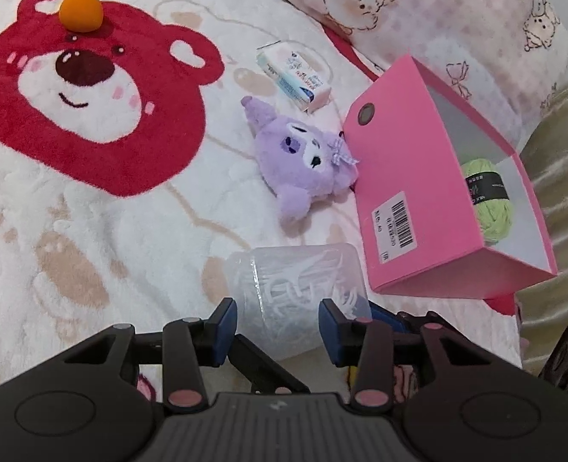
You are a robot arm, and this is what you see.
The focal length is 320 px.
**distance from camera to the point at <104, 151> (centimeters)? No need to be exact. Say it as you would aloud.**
Eighteen centimetres

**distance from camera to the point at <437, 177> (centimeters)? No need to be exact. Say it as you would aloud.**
Twenty-one centimetres

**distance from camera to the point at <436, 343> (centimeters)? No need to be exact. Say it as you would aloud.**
Eight centimetres

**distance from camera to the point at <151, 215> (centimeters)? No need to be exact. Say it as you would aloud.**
Eighteen centimetres

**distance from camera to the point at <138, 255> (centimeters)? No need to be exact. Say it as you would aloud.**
Seventeen centimetres

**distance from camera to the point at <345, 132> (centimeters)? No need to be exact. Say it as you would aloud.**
Thirty-two centimetres

